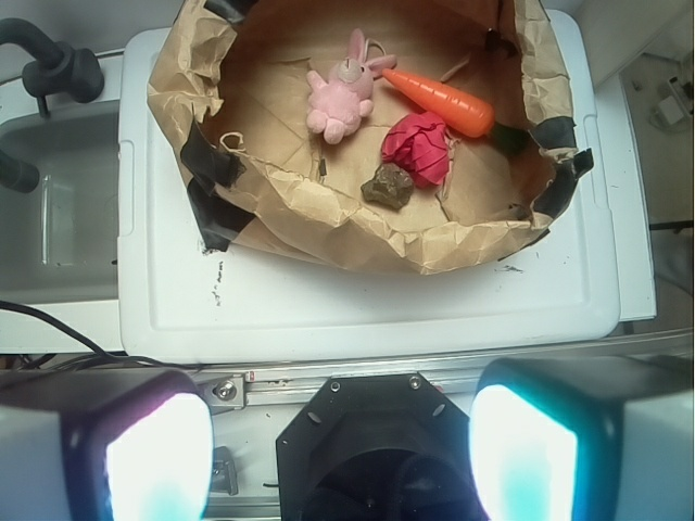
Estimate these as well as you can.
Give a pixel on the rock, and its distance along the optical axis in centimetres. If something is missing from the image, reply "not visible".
(388, 187), 27.8 centimetres
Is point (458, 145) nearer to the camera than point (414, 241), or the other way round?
point (414, 241)
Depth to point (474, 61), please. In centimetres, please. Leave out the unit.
29.5
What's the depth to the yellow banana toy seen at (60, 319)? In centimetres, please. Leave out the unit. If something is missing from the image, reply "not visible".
not visible
